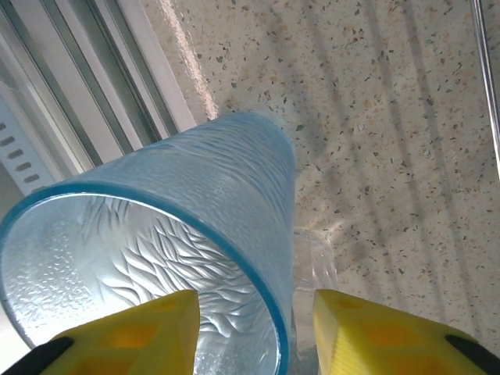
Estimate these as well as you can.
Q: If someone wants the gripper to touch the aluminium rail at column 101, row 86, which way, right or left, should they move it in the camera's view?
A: Left
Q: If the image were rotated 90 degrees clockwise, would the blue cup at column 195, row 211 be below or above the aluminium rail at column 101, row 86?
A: Below
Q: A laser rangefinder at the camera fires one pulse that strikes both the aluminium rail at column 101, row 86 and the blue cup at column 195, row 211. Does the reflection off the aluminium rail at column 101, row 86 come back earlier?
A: No
